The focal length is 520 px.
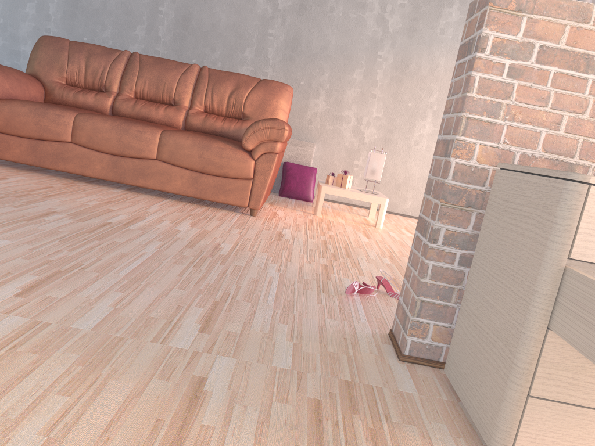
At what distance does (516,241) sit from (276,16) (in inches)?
167

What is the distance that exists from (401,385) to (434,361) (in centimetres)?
21

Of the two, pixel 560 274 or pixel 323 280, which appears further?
pixel 323 280

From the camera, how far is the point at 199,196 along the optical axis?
11.0 ft

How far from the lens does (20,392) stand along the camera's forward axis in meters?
0.98

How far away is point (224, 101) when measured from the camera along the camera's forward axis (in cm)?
395

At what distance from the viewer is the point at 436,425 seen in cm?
118

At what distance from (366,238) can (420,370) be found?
78.0 inches

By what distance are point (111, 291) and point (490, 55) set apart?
50.7 inches

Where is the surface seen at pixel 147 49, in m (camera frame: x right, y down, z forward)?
(-1.42, -1.66, 4.90)

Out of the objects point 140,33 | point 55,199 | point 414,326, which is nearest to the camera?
point 414,326

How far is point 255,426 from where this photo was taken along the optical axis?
103 centimetres

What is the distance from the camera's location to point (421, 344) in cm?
150

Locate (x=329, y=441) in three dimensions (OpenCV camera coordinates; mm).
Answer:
(64, 436, 1027)

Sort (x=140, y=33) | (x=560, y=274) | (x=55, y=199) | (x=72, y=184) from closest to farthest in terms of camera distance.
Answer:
(x=560, y=274) < (x=55, y=199) < (x=72, y=184) < (x=140, y=33)

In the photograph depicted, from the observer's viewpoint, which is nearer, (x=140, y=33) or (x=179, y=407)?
(x=179, y=407)

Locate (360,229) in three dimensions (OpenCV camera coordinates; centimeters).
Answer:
(46, 5, 375)

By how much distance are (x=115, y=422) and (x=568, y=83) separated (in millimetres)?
1355

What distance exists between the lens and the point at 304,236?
3069mm

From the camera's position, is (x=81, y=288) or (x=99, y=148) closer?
(x=81, y=288)

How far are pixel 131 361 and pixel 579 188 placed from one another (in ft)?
3.32

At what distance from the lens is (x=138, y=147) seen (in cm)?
330

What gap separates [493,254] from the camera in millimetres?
1262
